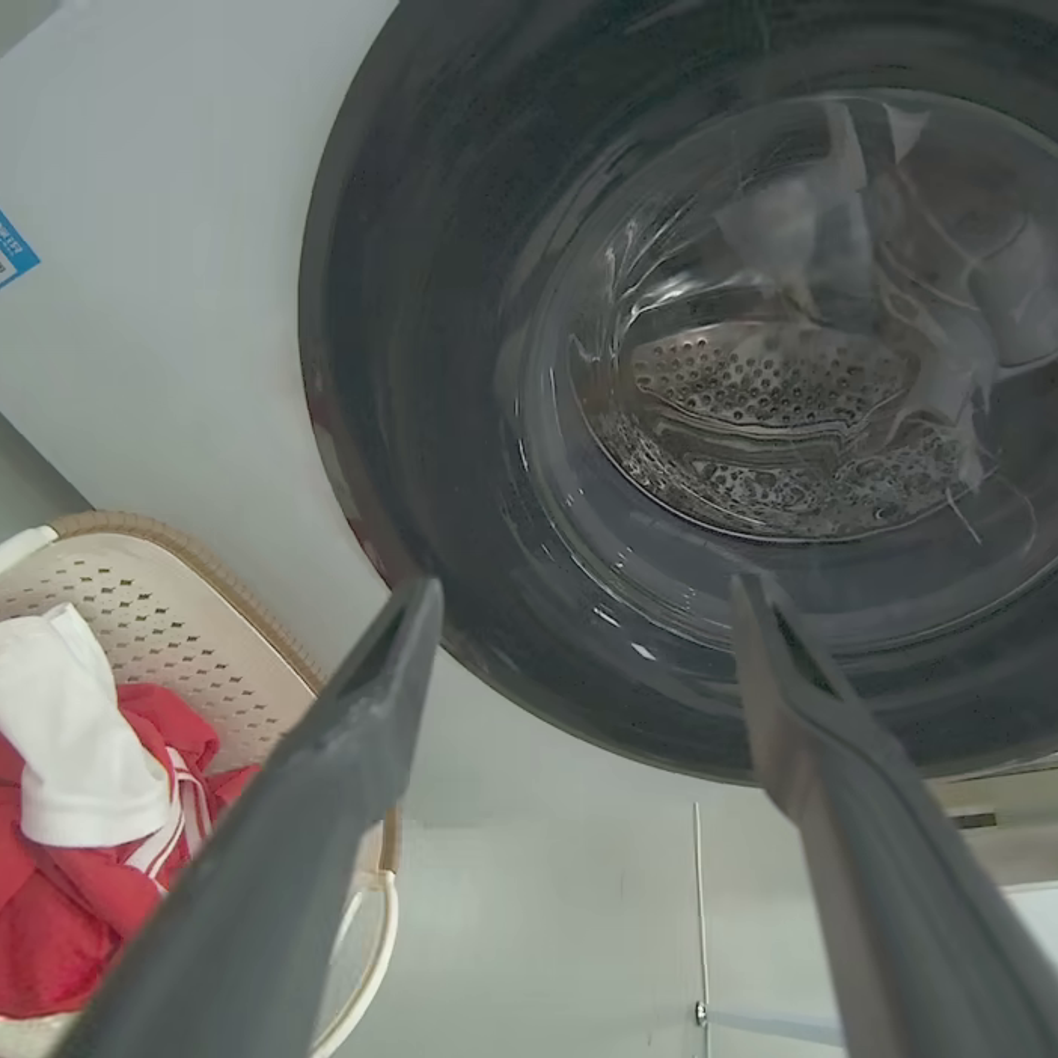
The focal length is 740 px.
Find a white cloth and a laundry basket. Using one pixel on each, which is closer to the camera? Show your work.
White cloth: pixel (26, 665), depth: about 37.1 cm
Laundry basket: pixel (193, 638), depth: about 44.7 cm
Depths: 37.1 < 44.7
Answer: white cloth
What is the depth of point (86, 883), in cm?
36.1
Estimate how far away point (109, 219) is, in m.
0.339
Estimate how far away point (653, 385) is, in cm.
38.3
